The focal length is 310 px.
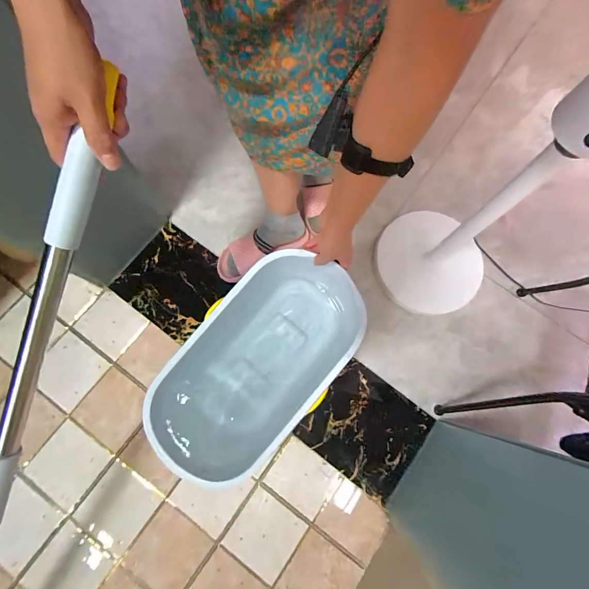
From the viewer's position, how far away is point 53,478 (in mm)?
672

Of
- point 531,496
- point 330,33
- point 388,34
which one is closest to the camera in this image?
point 388,34

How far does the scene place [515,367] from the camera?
2.606 ft

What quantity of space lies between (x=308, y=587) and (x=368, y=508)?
0.207 meters

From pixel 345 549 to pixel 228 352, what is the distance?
1.649 feet

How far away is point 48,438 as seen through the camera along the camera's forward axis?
69.8 centimetres

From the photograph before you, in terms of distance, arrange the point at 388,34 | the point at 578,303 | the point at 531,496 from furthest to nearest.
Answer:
the point at 578,303, the point at 531,496, the point at 388,34

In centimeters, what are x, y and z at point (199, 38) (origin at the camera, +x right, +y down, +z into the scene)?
(-13.4, -36.3, 44.0)

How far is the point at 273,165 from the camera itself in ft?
1.995

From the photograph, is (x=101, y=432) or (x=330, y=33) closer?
(x=330, y=33)

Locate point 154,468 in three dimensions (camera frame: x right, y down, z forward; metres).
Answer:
(-0.316, 0.392, 0.700)

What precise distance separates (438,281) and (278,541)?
712mm

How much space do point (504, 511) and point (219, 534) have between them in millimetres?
575

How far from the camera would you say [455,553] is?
59.7 centimetres

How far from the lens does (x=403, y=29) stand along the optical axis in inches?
10.79

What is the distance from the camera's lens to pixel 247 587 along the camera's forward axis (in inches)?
26.09

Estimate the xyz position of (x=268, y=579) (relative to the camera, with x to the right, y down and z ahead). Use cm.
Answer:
(-5.7, 62.0, 67.3)

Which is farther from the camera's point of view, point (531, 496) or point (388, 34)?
point (531, 496)

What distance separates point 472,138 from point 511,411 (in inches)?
33.08

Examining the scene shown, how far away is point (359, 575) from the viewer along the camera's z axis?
0.669 m

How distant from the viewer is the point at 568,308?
0.825 metres

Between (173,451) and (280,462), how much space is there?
0.896 ft
